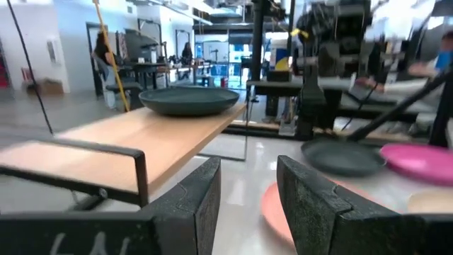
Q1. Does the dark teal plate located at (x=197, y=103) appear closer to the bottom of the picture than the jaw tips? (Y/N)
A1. N

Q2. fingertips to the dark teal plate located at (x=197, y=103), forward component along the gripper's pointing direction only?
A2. 10 in

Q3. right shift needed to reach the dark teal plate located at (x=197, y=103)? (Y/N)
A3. N

